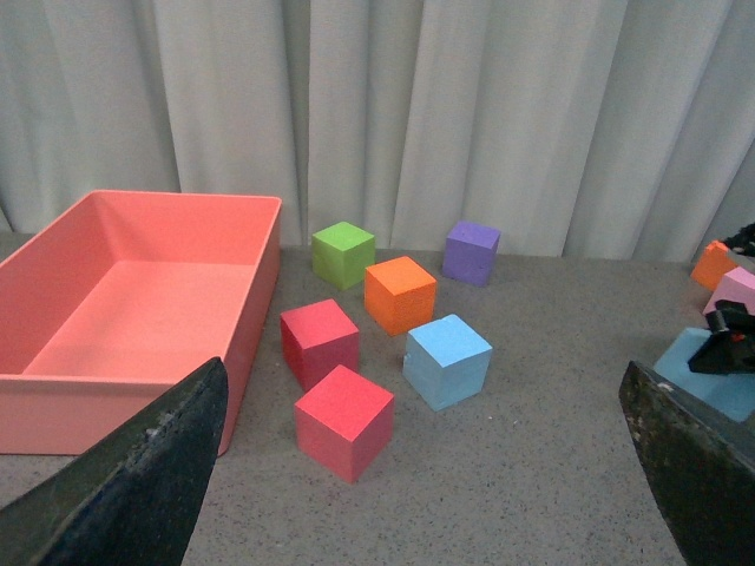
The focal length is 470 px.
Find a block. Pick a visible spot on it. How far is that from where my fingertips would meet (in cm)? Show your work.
Where the fingertips would meet: pixel (424, 375), depth: about 10.2 cm
Block: pixel (345, 415), depth: about 37.2 cm
Ahead = object depth - fingertip depth = 37.2 - 10.2 = 27.0 cm
Right of the fingertips: about -3.5 cm
Down from the fingertips: about 8.1 cm
Distance = sqrt(ahead^2 + right^2 + down^2) = sqrt(27.0^2 + (-3.5)^2 + 8.1^2) = 28.4 cm
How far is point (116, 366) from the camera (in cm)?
48.5
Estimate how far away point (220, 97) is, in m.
0.601
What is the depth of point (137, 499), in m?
0.068
